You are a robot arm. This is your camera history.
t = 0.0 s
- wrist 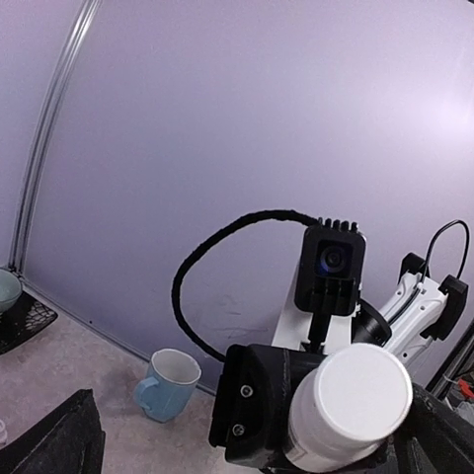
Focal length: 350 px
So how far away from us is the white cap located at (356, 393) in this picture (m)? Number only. 0.079
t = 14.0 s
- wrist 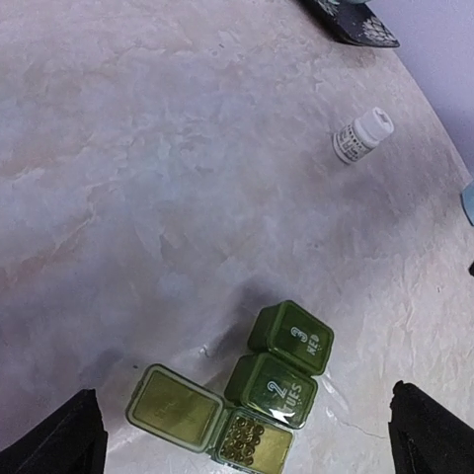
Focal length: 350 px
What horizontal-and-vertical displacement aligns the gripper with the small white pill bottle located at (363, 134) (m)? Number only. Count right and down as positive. (0.097, -0.046)
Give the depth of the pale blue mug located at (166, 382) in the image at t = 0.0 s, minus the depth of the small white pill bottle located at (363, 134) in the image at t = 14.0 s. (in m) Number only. 0.218
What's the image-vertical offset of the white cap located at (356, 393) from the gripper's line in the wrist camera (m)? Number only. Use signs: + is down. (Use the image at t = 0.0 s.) -0.017
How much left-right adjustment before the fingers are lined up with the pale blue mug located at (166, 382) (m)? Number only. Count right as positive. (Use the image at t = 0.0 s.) -0.112
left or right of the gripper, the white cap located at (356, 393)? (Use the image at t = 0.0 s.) right
